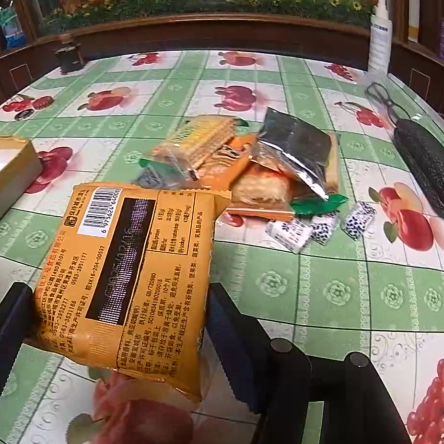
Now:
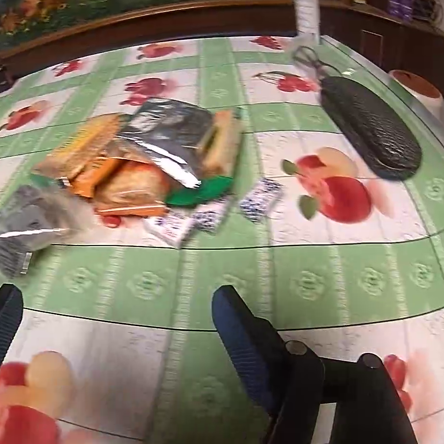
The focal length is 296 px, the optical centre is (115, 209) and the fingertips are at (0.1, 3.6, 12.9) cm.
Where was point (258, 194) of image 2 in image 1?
[359, 215]
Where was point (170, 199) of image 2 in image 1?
[294, 207]
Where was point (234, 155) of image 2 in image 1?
[338, 176]
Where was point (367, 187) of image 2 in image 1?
[430, 222]
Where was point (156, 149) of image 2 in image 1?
[295, 160]
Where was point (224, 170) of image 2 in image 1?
[338, 189]
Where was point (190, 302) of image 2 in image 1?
[308, 302]
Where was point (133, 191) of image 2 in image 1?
[266, 195]
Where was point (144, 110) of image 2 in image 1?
[270, 119]
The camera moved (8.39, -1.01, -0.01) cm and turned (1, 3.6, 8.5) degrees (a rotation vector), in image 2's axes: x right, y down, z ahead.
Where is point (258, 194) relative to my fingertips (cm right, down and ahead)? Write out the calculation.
Match in image 1: (359, 215)
Lens distortion: too large to triangulate
Depth ≈ 19.2 cm
Right of the camera ≈ 10.1 cm
Down from the camera ≈ -1.0 cm
From the fingertips = (right, down, depth) - fingertips = (10.1, -1.0, 19.2) - (0.1, 3.6, 12.9) = (10.0, -4.6, 6.3) cm
Between the fingers? no
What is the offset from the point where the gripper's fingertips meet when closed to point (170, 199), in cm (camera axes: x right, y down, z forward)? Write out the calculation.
Match in image 1: (294, 207)
Lens distortion: too large to triangulate
Depth ≈ 20.6 cm
Right of the camera = (x - centre x) * depth / focal length = (170 - 115) * 20.6 / 296 = 3.8 cm
Down from the camera = (y - centre y) * depth / focal length = (199 - 209) * 20.6 / 296 = -0.7 cm
From the fingertips = (right, down, depth) - fingertips = (3.8, -0.7, 20.6) - (0.1, 3.6, 12.9) = (3.7, -4.3, 7.7) cm
Between the fingers? no
